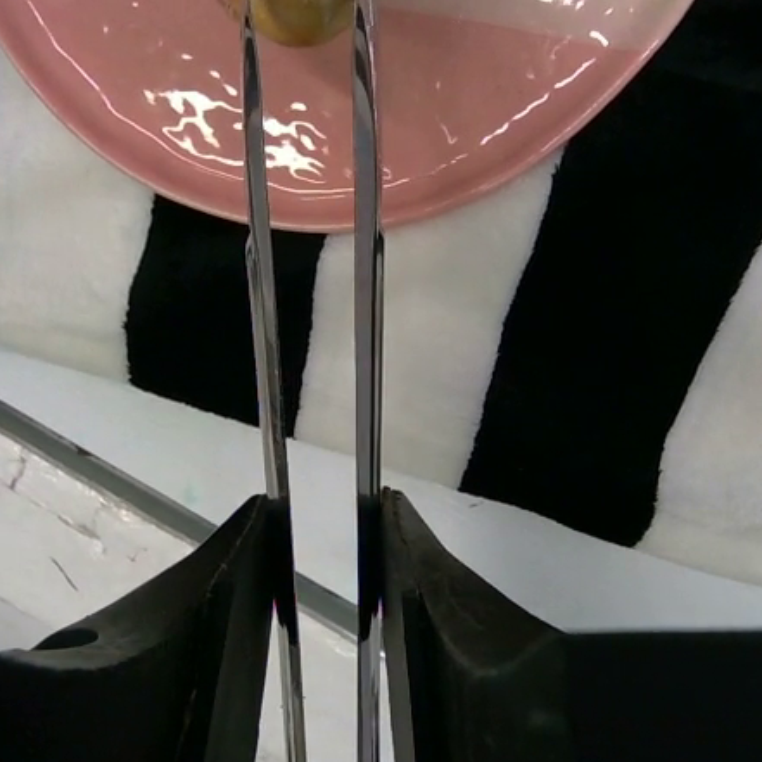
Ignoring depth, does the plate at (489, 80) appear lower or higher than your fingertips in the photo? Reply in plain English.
In the photo, the plate at (489, 80) appears higher than the fingertips.

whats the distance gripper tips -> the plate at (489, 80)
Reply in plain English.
0.117 meters in a straight line.

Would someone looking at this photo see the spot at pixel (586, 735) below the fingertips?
Yes.

